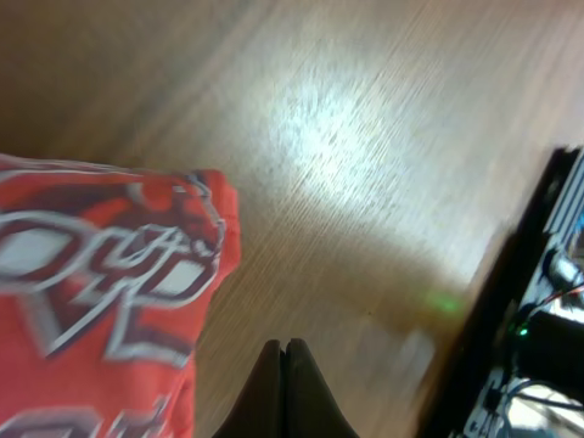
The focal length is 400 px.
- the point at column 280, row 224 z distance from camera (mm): 212
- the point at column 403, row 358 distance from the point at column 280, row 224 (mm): 164
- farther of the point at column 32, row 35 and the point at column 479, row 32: point at column 479, row 32
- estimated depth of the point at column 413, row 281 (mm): 292
